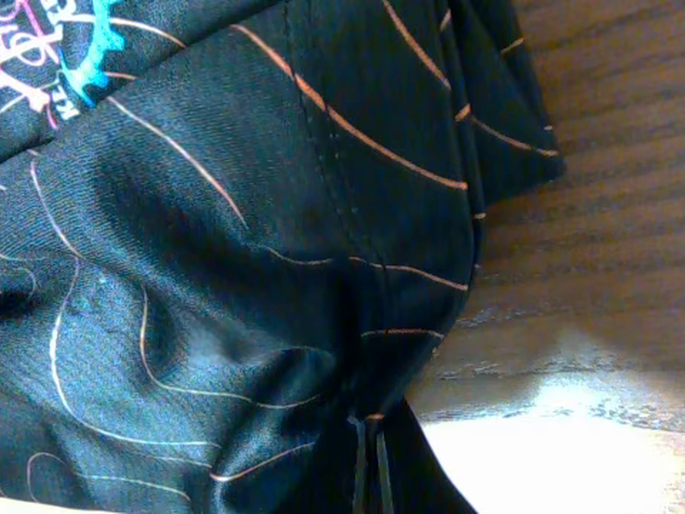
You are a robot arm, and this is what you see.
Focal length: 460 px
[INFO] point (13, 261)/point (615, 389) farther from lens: Point (13, 261).
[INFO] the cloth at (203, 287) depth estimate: 10 centimeters.
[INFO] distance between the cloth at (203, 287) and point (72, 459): 8 centimeters.
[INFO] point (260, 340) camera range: 10 centimeters.
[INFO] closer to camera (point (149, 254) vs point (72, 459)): Point (149, 254).
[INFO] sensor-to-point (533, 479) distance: 9 centimeters.
